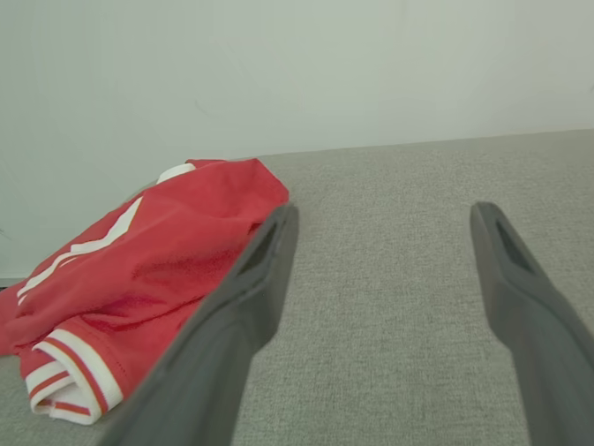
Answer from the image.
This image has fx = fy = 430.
What's the depth to point 203,50? Answer in a sentence. In camera coordinates, point 203,50 has a depth of 64.5 cm.
I'm trying to figure out if point 436,348 or point 188,19 is closer to the camera. Which? Answer in a sentence. The nearer to the camera, of point 436,348 and point 188,19, is point 436,348.
What's the 3D distance point 56,306 to point 188,19? Answer in a sentence. In the real scene, point 56,306 and point 188,19 are separated by 48.1 cm, point to point.
Tell me how far into the scene point 56,306 sits, measured from the camera. Answer in a sentence. In this image, the depth of point 56,306 is roughly 28.2 cm.
the depth at point 320,68? Answer in a sentence. The camera is separated from point 320,68 by 61.8 cm.
